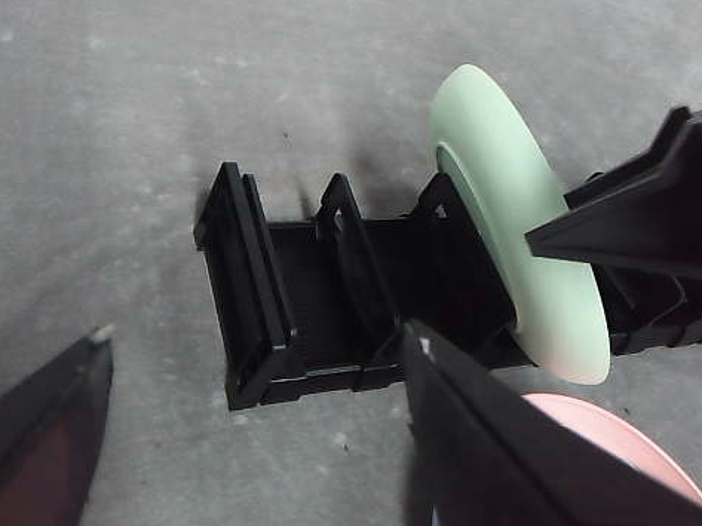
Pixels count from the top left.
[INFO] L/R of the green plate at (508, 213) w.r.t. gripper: right
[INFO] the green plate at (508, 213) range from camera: 337mm
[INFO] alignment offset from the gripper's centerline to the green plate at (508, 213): right 123mm / down 61mm
